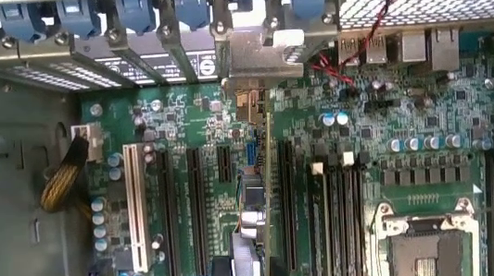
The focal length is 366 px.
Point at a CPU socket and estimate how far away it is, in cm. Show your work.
Pixel: (424, 267)
Edges: (367, 268), (480, 263)
Apparent size = √((480 − 367)² + (268 − 263)²) = 113 px
Real size ≈ 8.0 cm
Depth = focal length × real size ÷ apparent size = 366 × 8.0 ÷ 113 = 25.9 cm
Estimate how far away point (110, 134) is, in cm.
25.1
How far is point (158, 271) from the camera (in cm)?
25.6
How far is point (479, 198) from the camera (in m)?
0.251
